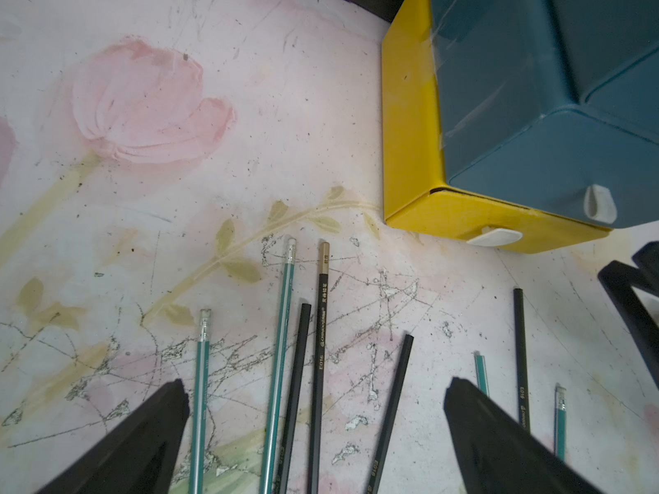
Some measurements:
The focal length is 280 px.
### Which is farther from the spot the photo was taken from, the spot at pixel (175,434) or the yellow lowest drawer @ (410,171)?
The yellow lowest drawer @ (410,171) sits farther back.

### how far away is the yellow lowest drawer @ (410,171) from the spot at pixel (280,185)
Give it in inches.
~4.2 inches

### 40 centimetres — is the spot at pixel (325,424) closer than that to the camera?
Yes.

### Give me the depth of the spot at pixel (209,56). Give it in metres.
Roughly 0.237 metres from the viewpoint.

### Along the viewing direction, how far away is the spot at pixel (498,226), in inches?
Somewhere near 9.6 inches.

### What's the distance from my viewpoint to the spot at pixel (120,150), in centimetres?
Approximately 19.3 centimetres.

